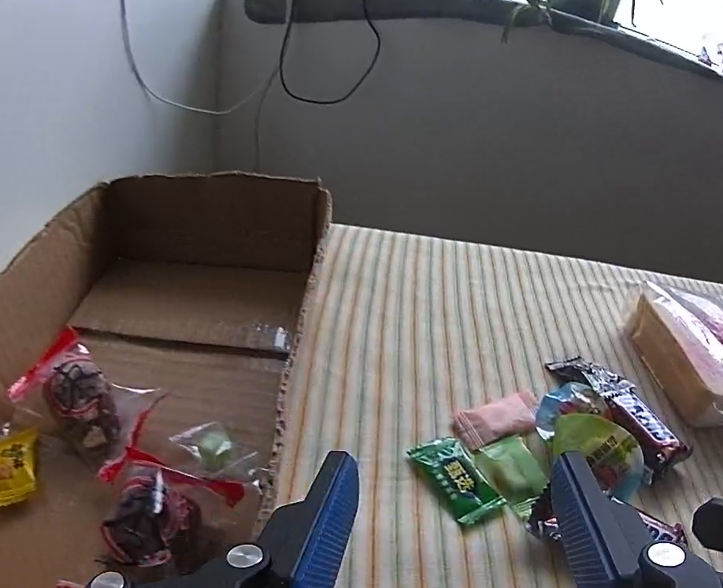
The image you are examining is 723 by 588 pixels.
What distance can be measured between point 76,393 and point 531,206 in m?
0.707

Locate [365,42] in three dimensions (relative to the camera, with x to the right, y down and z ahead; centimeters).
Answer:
(-0.8, -36.1, 63.3)

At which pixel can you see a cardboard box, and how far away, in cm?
(204, 224), 30.9 cm

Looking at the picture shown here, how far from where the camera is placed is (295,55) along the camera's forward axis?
2.136 ft

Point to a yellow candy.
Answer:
[12, 468]

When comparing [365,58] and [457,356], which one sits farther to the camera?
[365,58]

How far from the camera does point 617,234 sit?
0.749 m

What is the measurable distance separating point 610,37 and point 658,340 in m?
0.546

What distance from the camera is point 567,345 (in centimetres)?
28.6

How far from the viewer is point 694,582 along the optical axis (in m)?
0.053

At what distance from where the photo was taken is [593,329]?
11.84 inches

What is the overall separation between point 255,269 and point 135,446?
15.7 centimetres

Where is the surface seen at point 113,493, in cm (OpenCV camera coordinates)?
(-11.1, 8.0, 17.7)

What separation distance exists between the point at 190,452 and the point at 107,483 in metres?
0.042

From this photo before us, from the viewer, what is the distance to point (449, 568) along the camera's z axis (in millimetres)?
168

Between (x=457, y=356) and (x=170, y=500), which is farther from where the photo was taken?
(x=457, y=356)

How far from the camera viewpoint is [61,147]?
0.363 meters

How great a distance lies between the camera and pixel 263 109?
698mm

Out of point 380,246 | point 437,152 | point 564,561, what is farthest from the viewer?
point 437,152
